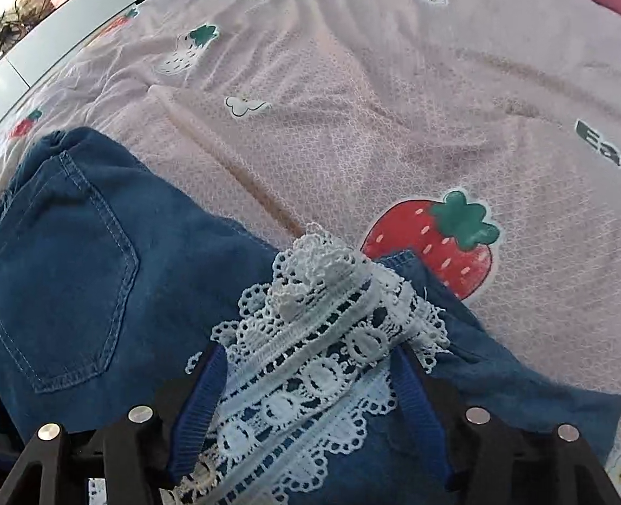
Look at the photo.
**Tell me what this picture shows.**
A gripper with two jaws is positioned around white lace lying on blue denim clothing, on top of a pale strawberry-print sheet.

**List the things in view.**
Denim garment, white lace, strawberry-print sheet, gripper jaws

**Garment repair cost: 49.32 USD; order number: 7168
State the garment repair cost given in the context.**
The garment repair cost is 49.32 USD.

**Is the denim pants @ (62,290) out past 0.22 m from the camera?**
no

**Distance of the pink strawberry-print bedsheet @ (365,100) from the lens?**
0.192 m

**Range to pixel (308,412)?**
0.097 m

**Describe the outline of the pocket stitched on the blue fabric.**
Five-sided, with a pointed bottom

